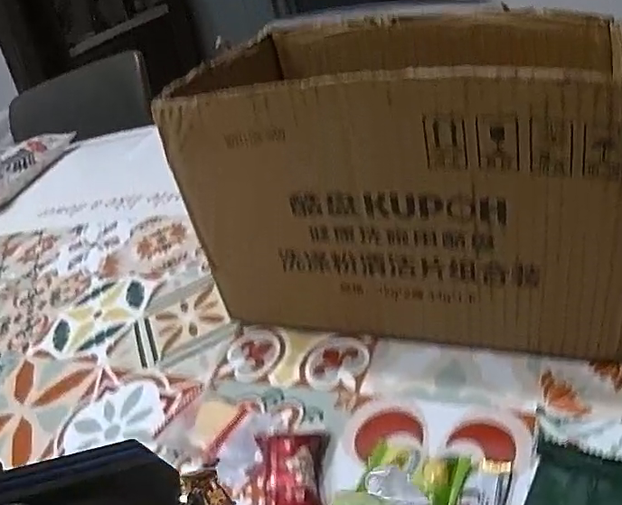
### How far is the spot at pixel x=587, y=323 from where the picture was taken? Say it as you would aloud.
Two hundred forty-five millimetres

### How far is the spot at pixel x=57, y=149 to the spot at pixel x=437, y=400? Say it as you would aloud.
Eight hundred one millimetres

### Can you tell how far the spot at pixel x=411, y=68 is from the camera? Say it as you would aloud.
Three hundred fifty millimetres

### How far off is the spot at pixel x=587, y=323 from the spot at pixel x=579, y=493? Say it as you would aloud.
Eighty-seven millimetres

